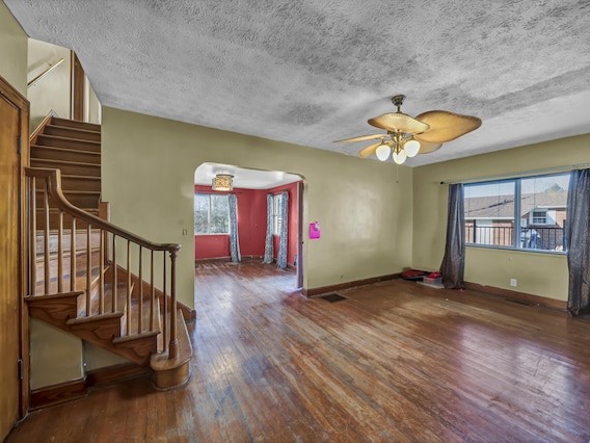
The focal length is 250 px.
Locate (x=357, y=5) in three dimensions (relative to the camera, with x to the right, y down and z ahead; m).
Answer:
(0.35, -1.23, 1.44)

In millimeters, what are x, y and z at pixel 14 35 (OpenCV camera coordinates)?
(-1775, -1169, 1548)

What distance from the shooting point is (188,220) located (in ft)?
10.6

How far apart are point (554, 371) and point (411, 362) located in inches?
46.5

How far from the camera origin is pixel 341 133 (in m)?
3.61

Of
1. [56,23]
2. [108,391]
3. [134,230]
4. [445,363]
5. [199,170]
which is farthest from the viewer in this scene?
[199,170]

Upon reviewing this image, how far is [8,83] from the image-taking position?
1.48m

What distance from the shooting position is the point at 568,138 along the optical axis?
12.2ft

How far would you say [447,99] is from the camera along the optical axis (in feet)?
8.42

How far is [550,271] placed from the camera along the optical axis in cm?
394

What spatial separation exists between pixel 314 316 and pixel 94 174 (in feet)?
11.3

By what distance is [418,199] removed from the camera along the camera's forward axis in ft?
18.6

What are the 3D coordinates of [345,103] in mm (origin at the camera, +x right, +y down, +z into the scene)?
(527, -1242, 2665)

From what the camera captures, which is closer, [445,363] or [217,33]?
[217,33]

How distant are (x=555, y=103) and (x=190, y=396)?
4364mm

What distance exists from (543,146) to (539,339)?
2.93 meters

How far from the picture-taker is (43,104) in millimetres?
3539

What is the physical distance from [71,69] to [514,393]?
6.99 metres

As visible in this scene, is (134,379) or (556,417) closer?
(556,417)

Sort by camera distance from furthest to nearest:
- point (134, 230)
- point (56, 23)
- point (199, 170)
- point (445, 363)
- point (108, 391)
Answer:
point (199, 170), point (134, 230), point (445, 363), point (108, 391), point (56, 23)

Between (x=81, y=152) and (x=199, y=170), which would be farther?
(x=199, y=170)

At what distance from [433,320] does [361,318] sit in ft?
3.01

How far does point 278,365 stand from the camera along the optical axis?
2.29 meters
